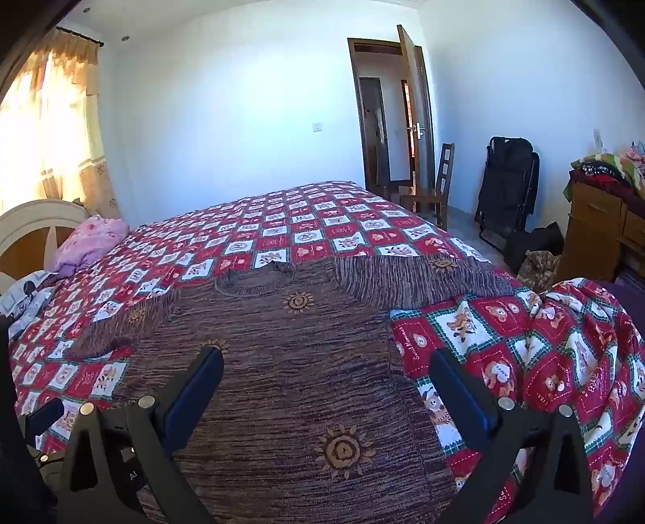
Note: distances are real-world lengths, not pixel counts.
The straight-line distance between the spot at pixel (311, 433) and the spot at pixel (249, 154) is 235 centimetres.
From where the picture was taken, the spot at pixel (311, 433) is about 23 centimetres away.
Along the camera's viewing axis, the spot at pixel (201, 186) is 200 centimetres out.
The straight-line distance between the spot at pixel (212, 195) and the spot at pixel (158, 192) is 55 centimetres.
